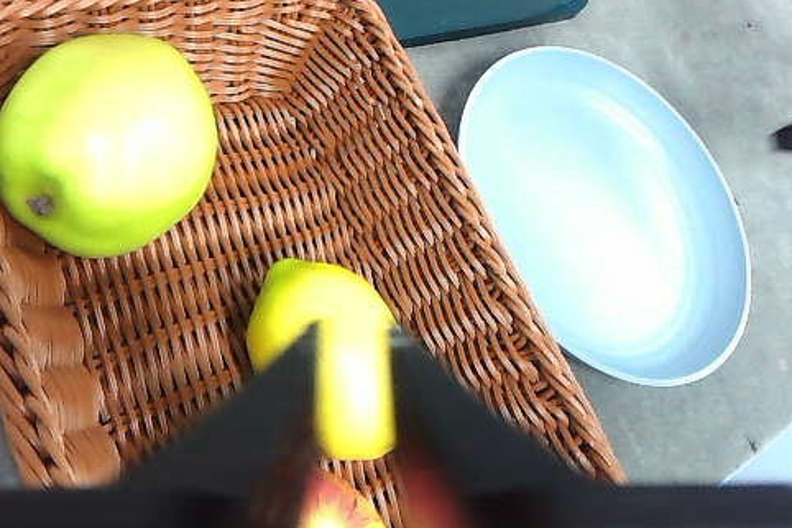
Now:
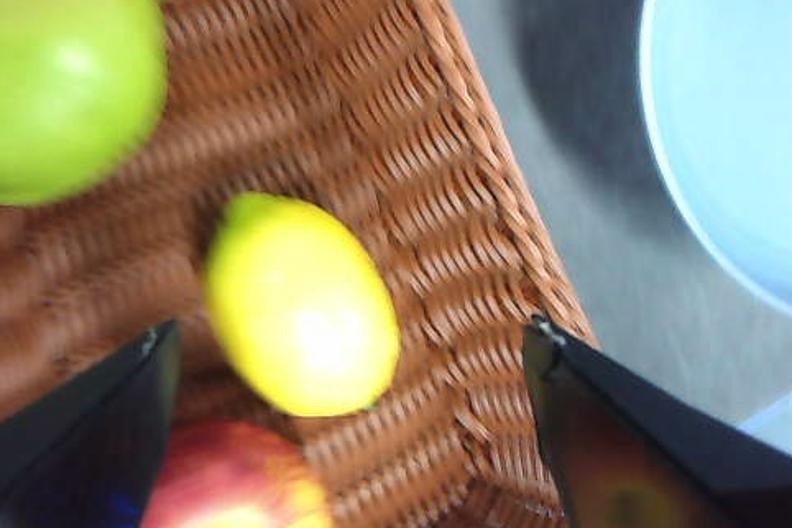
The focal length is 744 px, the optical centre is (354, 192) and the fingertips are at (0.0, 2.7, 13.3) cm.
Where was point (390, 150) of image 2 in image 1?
[387, 236]
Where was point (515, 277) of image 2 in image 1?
[509, 336]
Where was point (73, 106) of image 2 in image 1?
[157, 164]
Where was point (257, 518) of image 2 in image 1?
[333, 521]
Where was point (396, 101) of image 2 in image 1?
[393, 194]
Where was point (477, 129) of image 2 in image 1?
[469, 207]
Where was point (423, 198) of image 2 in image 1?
[419, 275]
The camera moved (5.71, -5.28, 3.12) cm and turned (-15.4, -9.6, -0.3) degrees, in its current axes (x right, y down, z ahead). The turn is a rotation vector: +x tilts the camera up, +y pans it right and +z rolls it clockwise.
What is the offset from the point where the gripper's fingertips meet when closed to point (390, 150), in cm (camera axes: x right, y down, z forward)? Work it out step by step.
Same point in image 1: (387, 236)
Lens distortion: small
With the camera's turn undone = (387, 236) rotated by (15.4, 9.6, 0.3) degrees = (517, 32)
Shift in x = 517 − 390 = 127 px
Pixels from centre = 517 − 354 = 163 px
Depth = (focal length × move right − pixels from centre × move ahead) / shift = (744 × 5.71 − 163 × 3.12) / 127 = (4248.24 − 508.56) / 127 = 3739.68 / 127 = 29.4 cm
Right of the camera = (x − centre x) × depth / focal length = (390 − 354) × 29.4 / 744 = 1.4 cm
Down from the camera = (y − centre y) × depth / focal length = (150 − 192) × 29.4 / 744 = -1.7 cm
Offset = (right, down, depth) − fingertips = (1.4, -1.7, 29.4) − (0.0, 2.7, 13.3) = (1.4, -4.4, 16.1) cm
Would closing now pinch that exact spot? no
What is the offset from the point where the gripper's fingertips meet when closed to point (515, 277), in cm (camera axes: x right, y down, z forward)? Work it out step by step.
Same point in image 1: (509, 336)
Lens distortion: small
With the camera's turn undone = (509, 336) rotated by (15.4, 9.6, 0.3) degrees = (642, 137)
Shift in y = 137 − 277 = -140 px
Pixels from centre = 137 − 192 = -55 px
Depth = (focal length × move down − pixels from centre × move ahead) / shift = (744 × (-5.28) − (-55) × 3.12) / (-140) = (-3928.32 − (-171.6)) / (-140) = -3756.72 / (-140) = 26.8 cm
Right of the camera = (x − centre x) × depth / focal length = (515 − 354) × 26.8 / 744 = 5.8 cm
Down from the camera = (y − centre y) × depth / focal length = (277 − 192) × 26.8 / 744 = 3.1 cm
Offset = (right, down, depth) − fingertips = (5.8, 3.1, 26.8) − (0.0, 2.7, 13.3) = (5.8, 0.4, 13.5) cm
Would closing now pinch that exact spot? no
